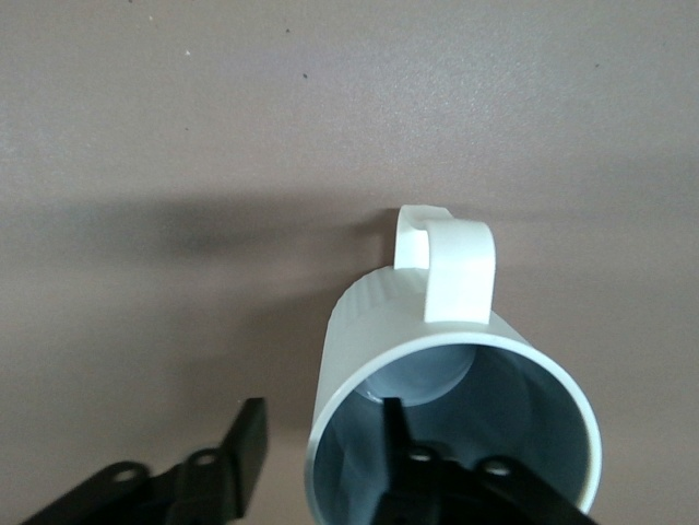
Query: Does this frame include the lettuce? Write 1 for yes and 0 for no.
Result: 0
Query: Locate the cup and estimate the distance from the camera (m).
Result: (437,328), 0.111 meters
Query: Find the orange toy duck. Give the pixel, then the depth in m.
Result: Not in the image.
